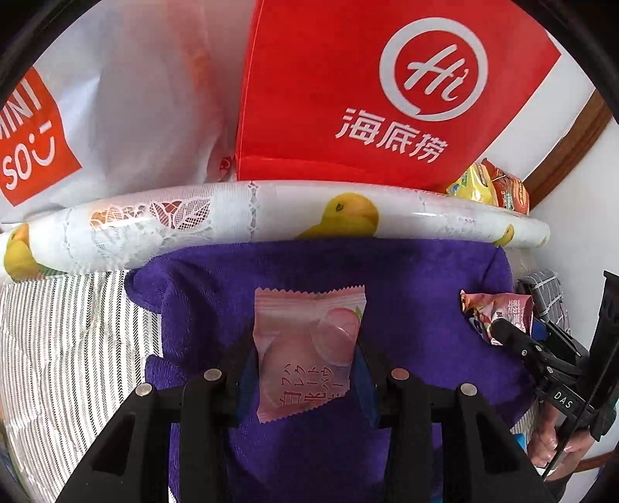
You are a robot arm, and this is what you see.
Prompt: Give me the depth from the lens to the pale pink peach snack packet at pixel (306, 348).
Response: The estimated depth of the pale pink peach snack packet at pixel (306, 348) from the camera is 3.9 inches.

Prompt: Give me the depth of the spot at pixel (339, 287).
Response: The estimated depth of the spot at pixel (339, 287) from the camera is 6.8 inches.

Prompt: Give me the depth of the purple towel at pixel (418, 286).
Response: The estimated depth of the purple towel at pixel (418, 286) from the camera is 7.8 inches.

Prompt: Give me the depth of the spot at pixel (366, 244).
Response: The estimated depth of the spot at pixel (366, 244) from the camera is 6.4 inches.

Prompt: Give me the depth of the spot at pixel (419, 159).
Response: The estimated depth of the spot at pixel (419, 159) from the camera is 6.7 inches.

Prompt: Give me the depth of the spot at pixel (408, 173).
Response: The estimated depth of the spot at pixel (408, 173) from the camera is 7.3 inches.

